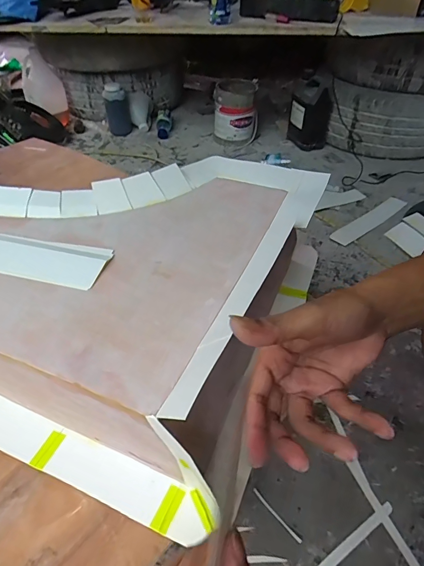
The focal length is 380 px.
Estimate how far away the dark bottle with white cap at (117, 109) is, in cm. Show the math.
Edges: (112, 82), (122, 136)
Real span ≈ 23.0 cm
Apparent span = √((122 − 112)² + (136 − 82)²) = 55 px
Depth = focal length × real span / apparent span = 380 × 23.0 / 55 = 158.9 cm
